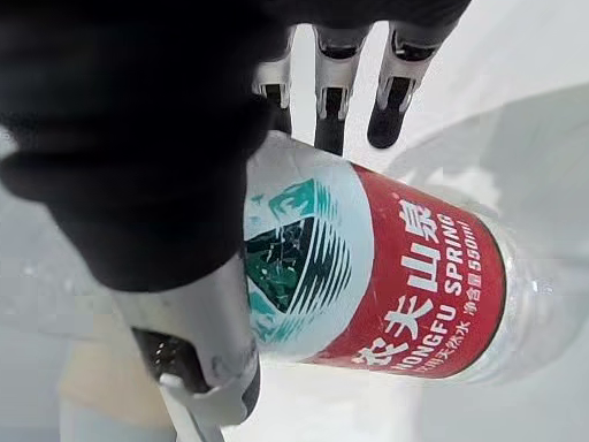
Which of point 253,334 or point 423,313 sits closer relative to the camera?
point 253,334

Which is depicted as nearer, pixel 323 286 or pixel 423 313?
pixel 323 286

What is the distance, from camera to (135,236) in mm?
78

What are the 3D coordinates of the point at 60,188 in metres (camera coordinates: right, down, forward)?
(-0.050, -0.007, 0.074)

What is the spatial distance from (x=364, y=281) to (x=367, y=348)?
3.9cm

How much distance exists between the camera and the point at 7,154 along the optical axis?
0.076m

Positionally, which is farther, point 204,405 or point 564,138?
point 564,138

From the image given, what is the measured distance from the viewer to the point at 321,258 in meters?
0.079

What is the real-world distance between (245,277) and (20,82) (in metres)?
0.056

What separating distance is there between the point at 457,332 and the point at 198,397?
10.6cm

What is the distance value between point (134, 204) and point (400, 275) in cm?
7.4

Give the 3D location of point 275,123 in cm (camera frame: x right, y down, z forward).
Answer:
(-0.8, -3.9, 14.0)

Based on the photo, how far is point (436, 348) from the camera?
0.446 feet

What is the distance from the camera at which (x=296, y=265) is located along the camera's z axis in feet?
0.252

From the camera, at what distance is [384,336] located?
4.77 inches

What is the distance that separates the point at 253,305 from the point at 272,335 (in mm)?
10

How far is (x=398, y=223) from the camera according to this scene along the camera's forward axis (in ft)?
0.322

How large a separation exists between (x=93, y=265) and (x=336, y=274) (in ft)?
0.191

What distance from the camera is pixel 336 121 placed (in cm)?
16.7

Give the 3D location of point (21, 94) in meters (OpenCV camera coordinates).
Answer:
(-0.052, -0.024, 0.064)

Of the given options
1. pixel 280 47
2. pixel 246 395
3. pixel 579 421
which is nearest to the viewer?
pixel 280 47

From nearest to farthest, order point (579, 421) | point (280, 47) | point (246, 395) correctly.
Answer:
point (280, 47) < point (246, 395) < point (579, 421)

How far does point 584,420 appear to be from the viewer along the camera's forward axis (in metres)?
0.120
